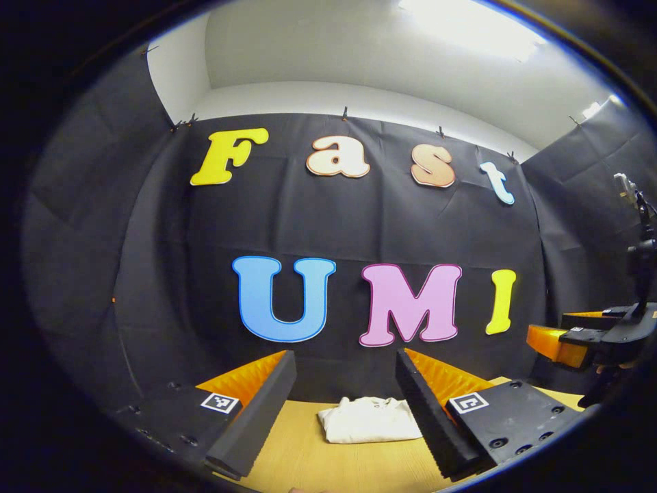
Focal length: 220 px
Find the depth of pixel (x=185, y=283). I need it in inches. It's about 26.2 inches away.
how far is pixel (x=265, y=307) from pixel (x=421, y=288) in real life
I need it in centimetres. It comes to 52.2 centimetres.
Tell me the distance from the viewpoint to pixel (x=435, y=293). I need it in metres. 0.668 metres, roughly.
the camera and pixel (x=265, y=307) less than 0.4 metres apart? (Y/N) N
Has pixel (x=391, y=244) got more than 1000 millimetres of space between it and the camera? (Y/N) N
